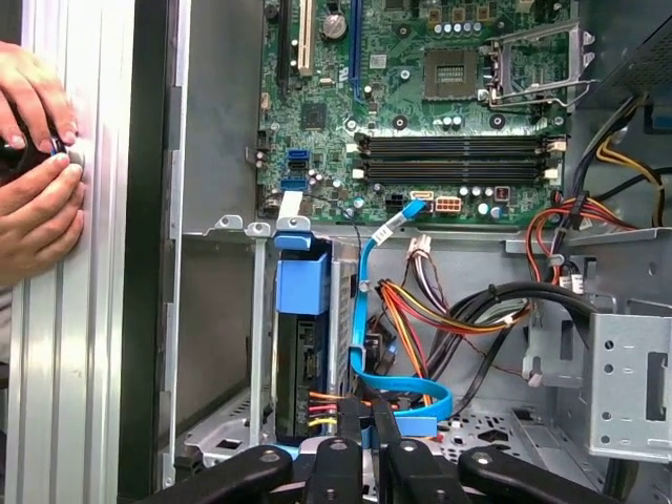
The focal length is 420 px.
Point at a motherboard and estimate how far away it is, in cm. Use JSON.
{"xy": [397, 102], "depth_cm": 33.4}
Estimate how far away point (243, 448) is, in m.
0.22
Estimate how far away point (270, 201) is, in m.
0.35
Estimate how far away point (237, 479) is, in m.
0.09
